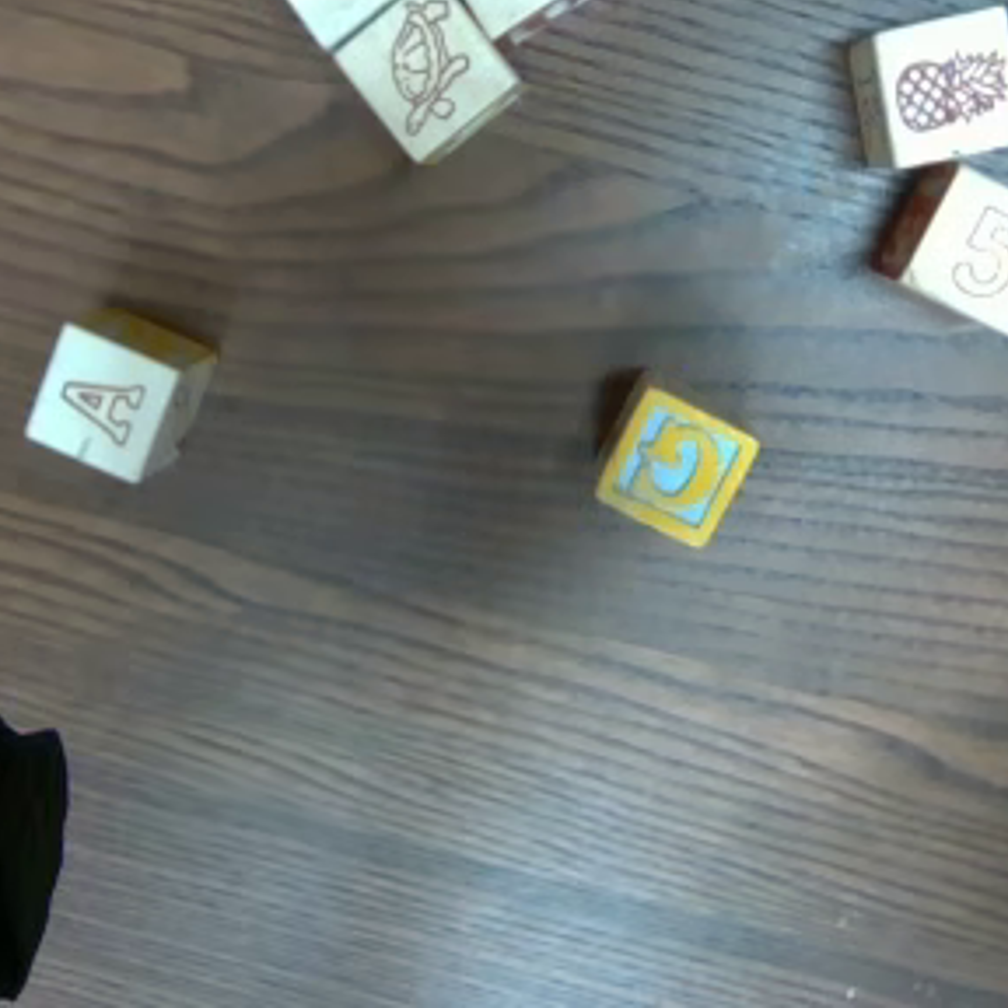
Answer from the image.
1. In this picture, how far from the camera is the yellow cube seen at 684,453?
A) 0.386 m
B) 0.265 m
B)
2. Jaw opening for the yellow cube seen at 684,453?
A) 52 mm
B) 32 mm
B)
